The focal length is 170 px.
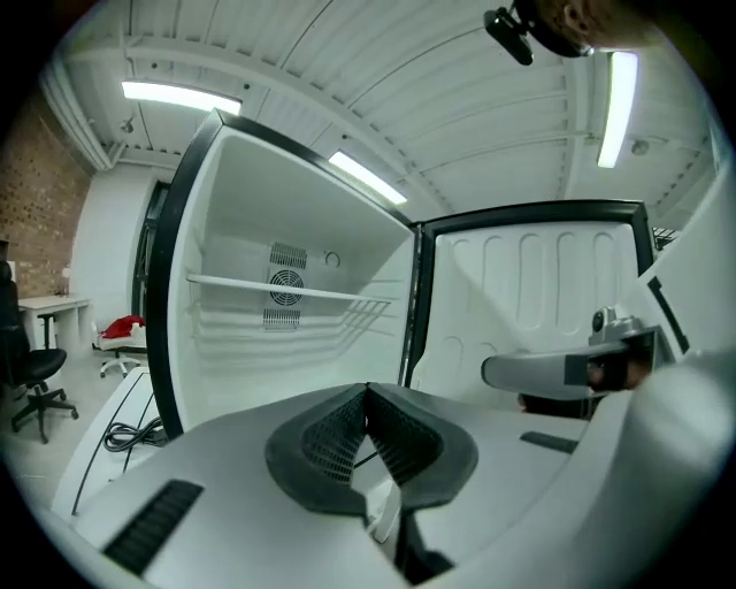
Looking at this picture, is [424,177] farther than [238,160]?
Yes

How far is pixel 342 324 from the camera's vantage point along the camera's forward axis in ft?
1.602

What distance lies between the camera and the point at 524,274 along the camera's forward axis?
21.3 cm

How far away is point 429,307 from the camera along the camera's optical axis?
0.322m

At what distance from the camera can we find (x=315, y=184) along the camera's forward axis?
0.216 meters

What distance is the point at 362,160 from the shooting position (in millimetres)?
1948

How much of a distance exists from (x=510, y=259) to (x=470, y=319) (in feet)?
0.390

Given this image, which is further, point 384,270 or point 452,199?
point 452,199

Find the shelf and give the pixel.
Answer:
(289, 291)

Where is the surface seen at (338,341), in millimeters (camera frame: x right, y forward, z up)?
(-81, 489, -135)

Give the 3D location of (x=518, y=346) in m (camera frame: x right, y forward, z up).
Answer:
(0.232, 0.211, -0.080)

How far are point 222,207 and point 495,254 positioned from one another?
465mm

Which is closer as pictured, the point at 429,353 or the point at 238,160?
the point at 238,160

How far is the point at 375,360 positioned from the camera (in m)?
0.403

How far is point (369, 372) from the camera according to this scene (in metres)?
0.410

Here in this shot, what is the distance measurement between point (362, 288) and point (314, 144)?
7.495 ft

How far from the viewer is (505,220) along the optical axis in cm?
23.2

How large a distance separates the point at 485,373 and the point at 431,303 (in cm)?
20.9
